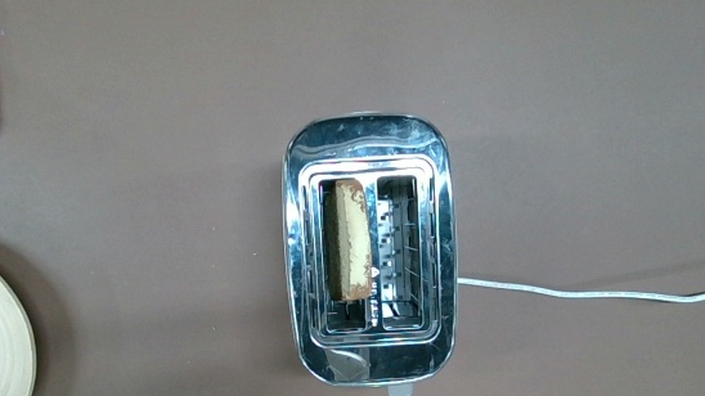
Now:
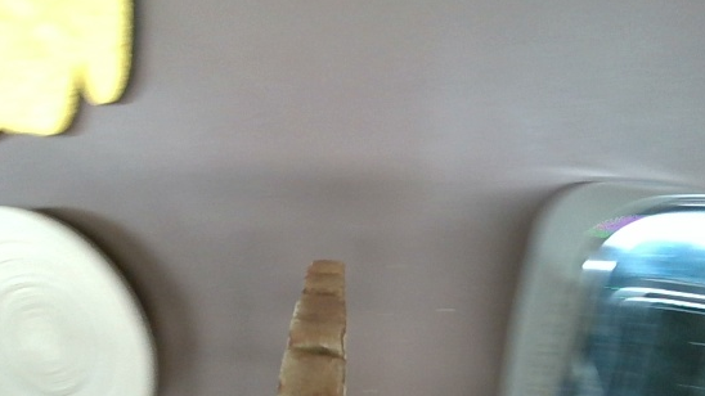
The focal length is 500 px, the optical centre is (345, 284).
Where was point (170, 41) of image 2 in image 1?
[19, 94]
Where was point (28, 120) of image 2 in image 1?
out of view
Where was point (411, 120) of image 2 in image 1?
[203, 125]
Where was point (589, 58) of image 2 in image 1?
[307, 71]
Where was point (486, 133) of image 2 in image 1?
[255, 126]
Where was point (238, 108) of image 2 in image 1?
[78, 135]
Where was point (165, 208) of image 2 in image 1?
[30, 219]
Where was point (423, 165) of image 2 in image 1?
[218, 154]
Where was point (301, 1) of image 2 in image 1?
[113, 57]
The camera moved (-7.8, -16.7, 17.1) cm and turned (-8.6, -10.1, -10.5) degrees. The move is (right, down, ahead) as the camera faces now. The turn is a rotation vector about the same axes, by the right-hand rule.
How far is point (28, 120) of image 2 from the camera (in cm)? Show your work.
In image 1: out of view, so can't triangulate
Estimated depth ≈ 48.3 cm
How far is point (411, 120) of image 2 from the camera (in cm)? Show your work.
In image 1: (203, 125)
Lens distortion: small
With the camera's turn undone = (203, 125) rotated by (8.6, 10.1, 10.5) degrees = (327, 27)
Parallax in y = 27 - 120 = -93 px
Pixels from centre = 27 - 284 = -257 px
Depth = (focal length · move down - pixels from centre · move ahead) / parallax = (500 · (-16.7) - (-257) · 17.1) / (-93) = (-8350 - (-4394.7)) / (-93) = -3955.3 / (-93) = 42.5 cm
